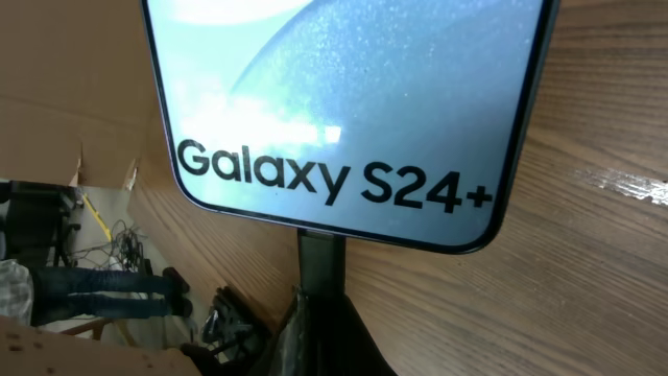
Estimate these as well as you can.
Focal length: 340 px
i need the depth for the point at column 110, row 207
Report lengths in centimeters. 291.0 cm
i need the depth for the point at column 631, row 220
Report lengths in centimeters. 26.5 cm
i need the depth for the point at column 471, row 247
Report lengths in centimeters. 6.7 cm
i need the depth for the point at column 606, row 291
Report lengths in centimeters. 27.0 cm
